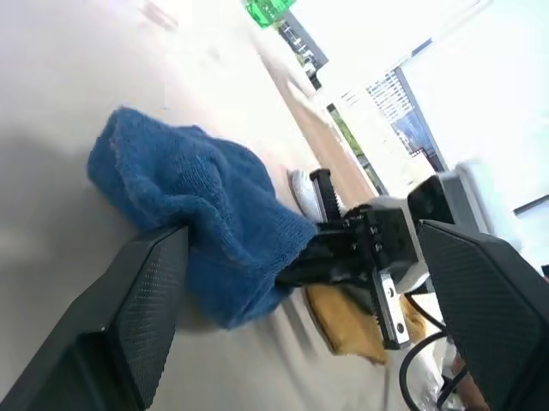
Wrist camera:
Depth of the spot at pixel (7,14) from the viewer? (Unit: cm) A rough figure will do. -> The depth is 14 centimeters.
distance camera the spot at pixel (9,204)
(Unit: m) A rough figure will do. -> I'd say 0.10 meters.
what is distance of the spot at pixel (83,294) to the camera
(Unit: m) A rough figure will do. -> That's 0.06 meters.
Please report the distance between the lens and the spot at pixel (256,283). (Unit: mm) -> That's 119 millimeters.
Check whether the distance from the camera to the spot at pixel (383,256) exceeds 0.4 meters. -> nope
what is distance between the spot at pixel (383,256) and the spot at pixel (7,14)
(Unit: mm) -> Just about 209 millimeters.
